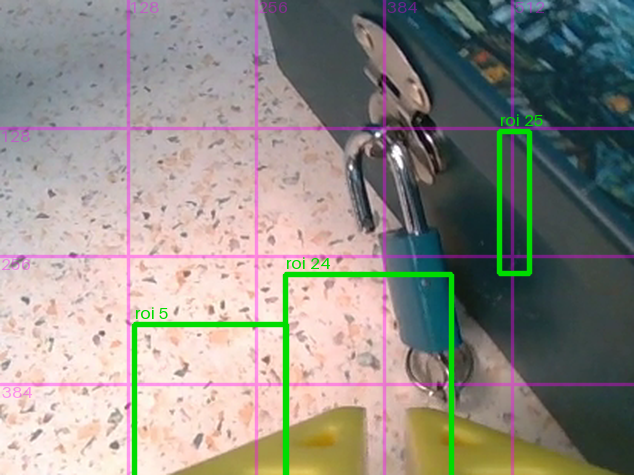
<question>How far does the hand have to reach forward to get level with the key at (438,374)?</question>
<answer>Approximately 0.035 m</answer>
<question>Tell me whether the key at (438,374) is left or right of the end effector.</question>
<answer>Right</answer>
